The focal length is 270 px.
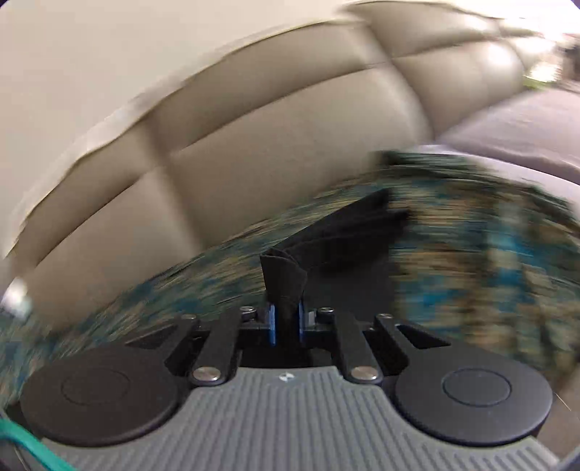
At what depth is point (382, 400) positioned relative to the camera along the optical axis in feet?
0.15

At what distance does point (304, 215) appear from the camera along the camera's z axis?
19.41 inches

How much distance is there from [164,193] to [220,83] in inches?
11.86

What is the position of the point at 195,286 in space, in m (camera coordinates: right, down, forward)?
(-0.151, 0.091, 0.422)

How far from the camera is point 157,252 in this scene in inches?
23.19

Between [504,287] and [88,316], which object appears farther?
[88,316]

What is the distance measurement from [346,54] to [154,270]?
0.74 metres

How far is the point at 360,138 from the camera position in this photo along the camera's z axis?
1.960ft

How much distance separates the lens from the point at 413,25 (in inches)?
23.73

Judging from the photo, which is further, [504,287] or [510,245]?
[510,245]

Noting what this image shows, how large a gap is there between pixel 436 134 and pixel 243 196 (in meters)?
0.56

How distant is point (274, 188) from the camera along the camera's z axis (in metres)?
0.59

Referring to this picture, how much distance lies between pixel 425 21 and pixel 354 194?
0.73 meters

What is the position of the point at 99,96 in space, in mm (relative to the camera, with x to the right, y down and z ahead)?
(-532, -380, 557)

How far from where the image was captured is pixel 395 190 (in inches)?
16.34

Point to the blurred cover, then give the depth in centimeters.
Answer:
(489, 254), 21.3 centimeters

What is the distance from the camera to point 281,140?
0.58 meters

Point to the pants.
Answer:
(284, 275)

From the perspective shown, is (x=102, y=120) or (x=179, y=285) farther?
(x=102, y=120)
